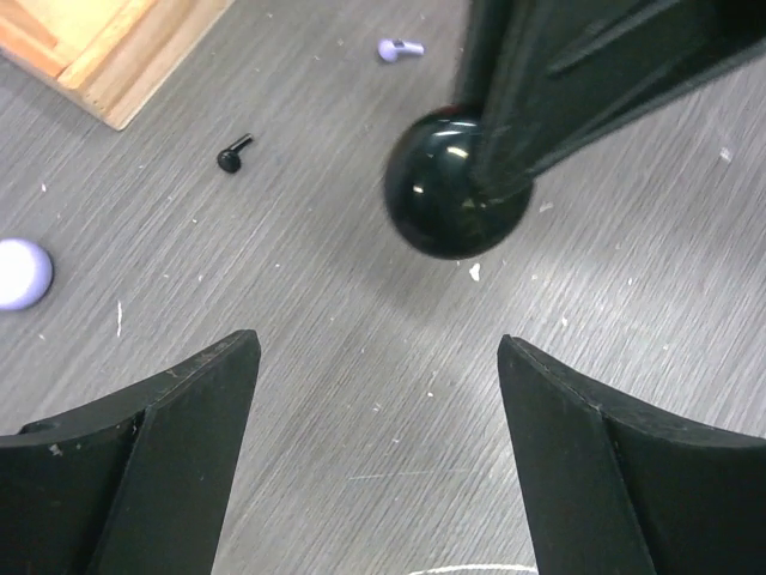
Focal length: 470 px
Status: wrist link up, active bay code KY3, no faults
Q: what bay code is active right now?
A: The active bay code is KY3.
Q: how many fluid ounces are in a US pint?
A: There are 16 US fluid ounces in a US pint.
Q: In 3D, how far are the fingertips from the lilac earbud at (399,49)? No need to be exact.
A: 27 centimeters
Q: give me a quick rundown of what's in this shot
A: A grey wood-grain surface with small lilac and black stemmed pieces, a rounded lilac item, a wooden item in the corner, a shiny black ball shape up close and dark gripper fingers.
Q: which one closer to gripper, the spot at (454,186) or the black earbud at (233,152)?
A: the spot at (454,186)
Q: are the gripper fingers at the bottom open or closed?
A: Open, spread apart
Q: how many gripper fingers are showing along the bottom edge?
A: Two fingers
